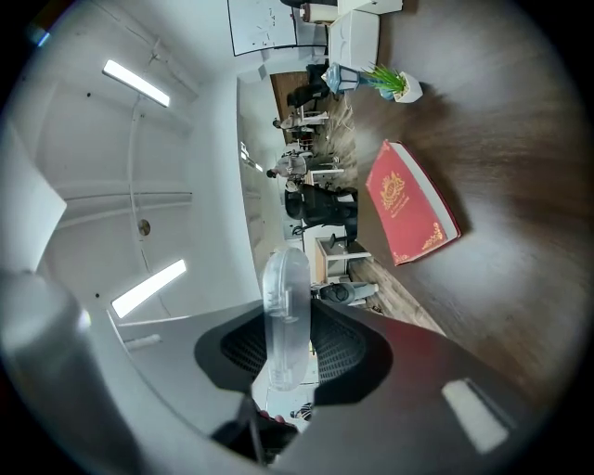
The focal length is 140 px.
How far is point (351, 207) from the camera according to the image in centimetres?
129.6

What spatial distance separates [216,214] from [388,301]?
338.9cm

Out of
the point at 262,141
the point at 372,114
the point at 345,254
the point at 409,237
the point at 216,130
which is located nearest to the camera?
the point at 409,237

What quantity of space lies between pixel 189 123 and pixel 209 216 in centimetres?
215.7

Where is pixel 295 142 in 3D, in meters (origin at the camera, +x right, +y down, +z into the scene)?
(-0.105, -4.408, 6.096)

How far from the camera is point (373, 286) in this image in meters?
1.75

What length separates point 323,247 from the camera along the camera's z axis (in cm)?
266.7

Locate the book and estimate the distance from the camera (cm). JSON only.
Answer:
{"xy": [408, 216], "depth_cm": 24.7}

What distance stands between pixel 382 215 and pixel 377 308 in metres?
1.95

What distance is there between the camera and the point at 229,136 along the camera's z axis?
2.39 metres

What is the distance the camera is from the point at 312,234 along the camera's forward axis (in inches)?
109.93

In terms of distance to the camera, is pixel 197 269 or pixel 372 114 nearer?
pixel 372 114

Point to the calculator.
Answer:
(283,311)

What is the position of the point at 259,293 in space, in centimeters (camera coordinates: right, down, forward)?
(-94.3, 148.8, 322.5)

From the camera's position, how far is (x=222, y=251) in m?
2.96

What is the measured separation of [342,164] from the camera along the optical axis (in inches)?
107.52

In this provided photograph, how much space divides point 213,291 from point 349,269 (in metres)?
3.41

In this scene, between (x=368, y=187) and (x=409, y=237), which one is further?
(x=368, y=187)

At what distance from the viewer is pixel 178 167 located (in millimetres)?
2285
